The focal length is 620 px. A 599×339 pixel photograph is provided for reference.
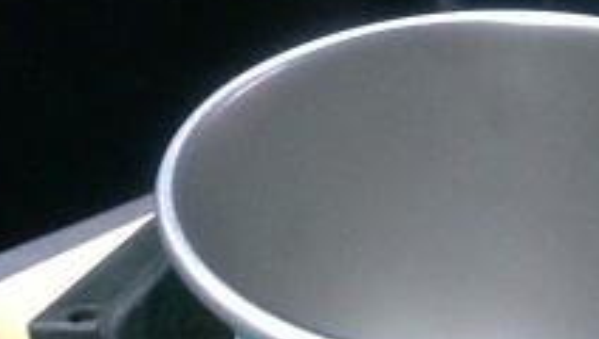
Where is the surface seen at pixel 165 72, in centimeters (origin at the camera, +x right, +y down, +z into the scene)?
(-23.7, -17.7, 120.5)

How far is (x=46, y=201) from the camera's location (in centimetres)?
114.6

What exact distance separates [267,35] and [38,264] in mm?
899

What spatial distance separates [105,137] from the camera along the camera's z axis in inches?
46.20

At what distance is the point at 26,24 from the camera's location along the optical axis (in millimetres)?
1044

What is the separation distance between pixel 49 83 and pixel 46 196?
19.4 centimetres

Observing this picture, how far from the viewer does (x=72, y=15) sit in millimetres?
1079

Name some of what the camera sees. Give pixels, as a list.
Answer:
- cup (512, 235)

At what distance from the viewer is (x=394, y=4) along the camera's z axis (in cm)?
151.7

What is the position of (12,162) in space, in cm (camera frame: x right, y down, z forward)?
(-45.2, -0.8, 109.3)

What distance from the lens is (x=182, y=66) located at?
1223mm

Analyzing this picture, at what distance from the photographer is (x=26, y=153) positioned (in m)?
1.103

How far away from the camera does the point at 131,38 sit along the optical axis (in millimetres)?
1147
